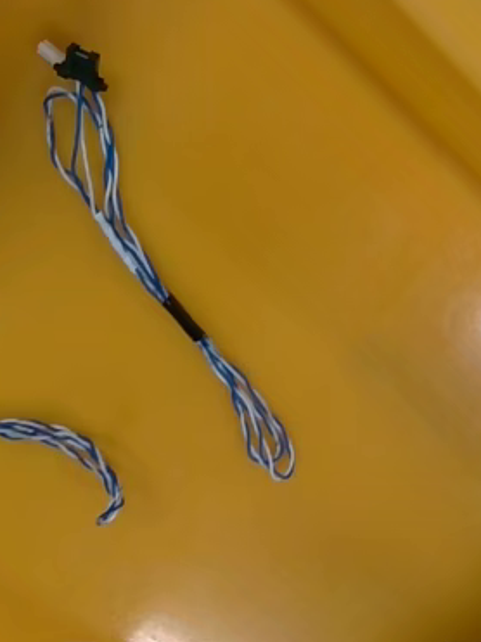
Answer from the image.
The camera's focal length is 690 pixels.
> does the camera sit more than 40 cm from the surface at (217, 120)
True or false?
false
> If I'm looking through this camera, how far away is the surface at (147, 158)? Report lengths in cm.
21.4 cm
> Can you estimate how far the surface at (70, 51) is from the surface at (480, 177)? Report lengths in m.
0.127 m
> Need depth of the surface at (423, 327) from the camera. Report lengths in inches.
9.0 in
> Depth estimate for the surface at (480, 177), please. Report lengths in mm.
209 mm
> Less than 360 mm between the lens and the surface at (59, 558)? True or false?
true
